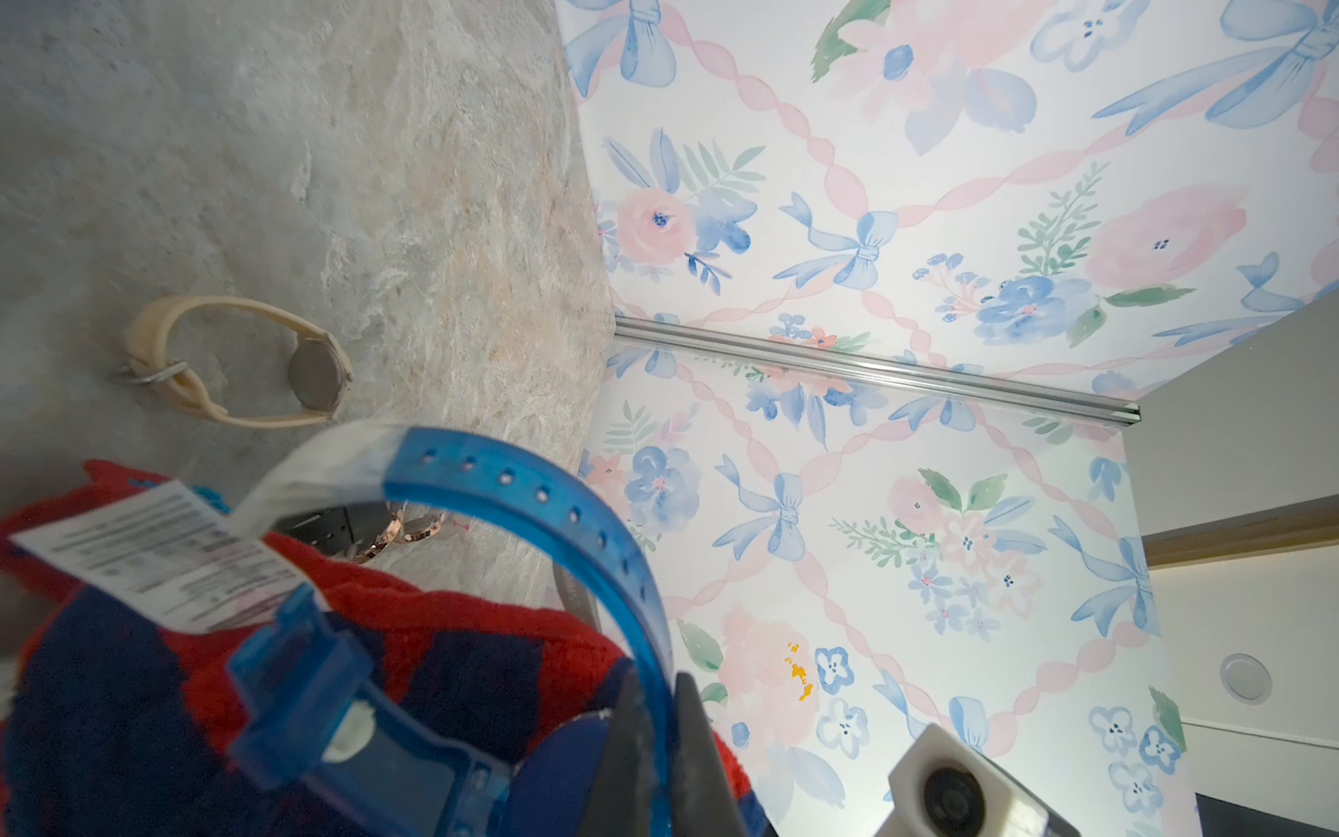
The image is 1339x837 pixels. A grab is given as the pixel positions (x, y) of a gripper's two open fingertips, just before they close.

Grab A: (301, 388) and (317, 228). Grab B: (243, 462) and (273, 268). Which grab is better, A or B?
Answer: B

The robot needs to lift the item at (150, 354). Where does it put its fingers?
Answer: [[226, 453], [245, 271]]

